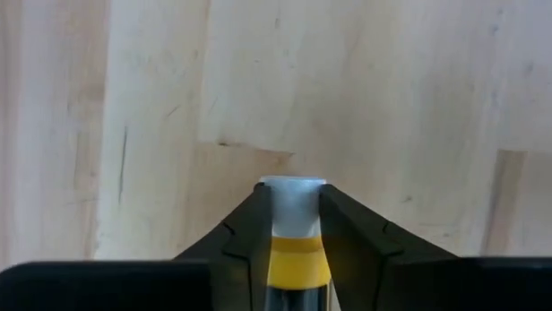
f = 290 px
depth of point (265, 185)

105 mm

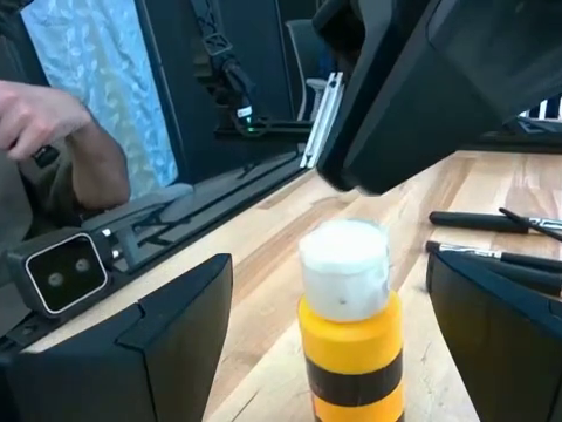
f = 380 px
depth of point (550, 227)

272 mm

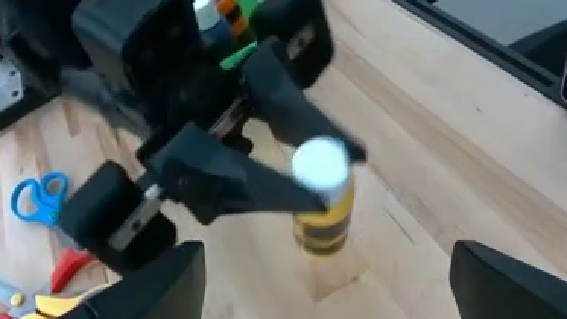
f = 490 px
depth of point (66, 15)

266 mm

